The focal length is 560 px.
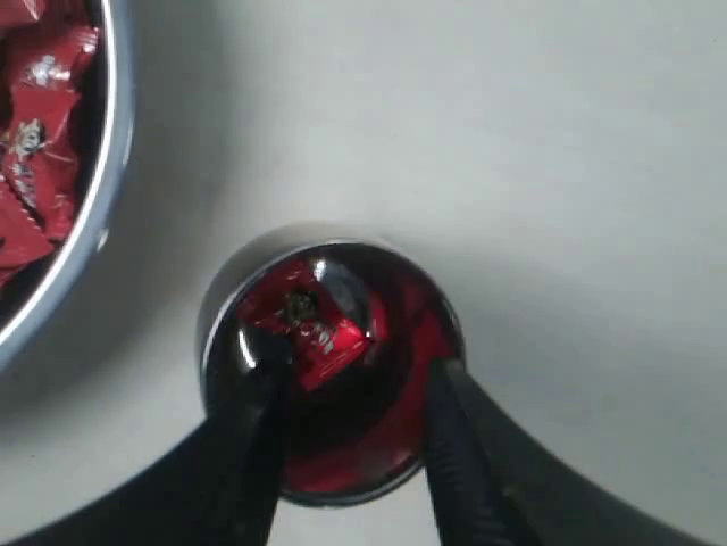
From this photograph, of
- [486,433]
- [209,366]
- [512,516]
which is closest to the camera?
[512,516]

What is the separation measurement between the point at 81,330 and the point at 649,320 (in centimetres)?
22.6

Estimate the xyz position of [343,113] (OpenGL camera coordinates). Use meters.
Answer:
(-0.007, 0.050, -0.208)

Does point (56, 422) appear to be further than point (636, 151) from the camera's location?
No

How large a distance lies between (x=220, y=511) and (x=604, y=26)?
0.234 m

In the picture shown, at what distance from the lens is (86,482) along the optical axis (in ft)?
0.645

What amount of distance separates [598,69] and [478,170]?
6.6 cm

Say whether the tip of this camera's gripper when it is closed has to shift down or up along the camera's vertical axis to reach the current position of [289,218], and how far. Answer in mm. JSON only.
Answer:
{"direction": "up", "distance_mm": 43}

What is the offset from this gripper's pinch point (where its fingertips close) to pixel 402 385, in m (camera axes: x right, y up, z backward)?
(0.013, -0.009, -0.049)

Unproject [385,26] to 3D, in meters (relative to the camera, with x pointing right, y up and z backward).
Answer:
(0.009, 0.083, -0.209)

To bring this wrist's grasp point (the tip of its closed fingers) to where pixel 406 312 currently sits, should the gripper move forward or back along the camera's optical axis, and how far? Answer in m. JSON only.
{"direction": "forward", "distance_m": 0.046}

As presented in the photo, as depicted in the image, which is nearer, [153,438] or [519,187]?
[153,438]

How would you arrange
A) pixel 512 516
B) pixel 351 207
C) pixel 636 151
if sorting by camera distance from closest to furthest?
pixel 512 516 < pixel 351 207 < pixel 636 151

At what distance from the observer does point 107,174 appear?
158 mm

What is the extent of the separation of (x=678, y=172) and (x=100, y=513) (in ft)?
0.825

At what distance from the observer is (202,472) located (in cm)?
7.4

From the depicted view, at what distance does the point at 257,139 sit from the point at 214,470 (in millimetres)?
146

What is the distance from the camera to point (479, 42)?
0.716 ft

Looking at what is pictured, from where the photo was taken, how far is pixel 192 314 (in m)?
0.201

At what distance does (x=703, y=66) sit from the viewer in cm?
24.2

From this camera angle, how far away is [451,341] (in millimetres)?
149

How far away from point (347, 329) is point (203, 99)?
0.094 metres

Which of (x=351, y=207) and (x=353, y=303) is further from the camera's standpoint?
(x=351, y=207)

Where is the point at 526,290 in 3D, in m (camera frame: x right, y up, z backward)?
(0.067, -0.017, -0.229)

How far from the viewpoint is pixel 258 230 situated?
0.204m

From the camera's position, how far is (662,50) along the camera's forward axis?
0.237 meters

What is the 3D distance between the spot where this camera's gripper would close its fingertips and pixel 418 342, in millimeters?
46
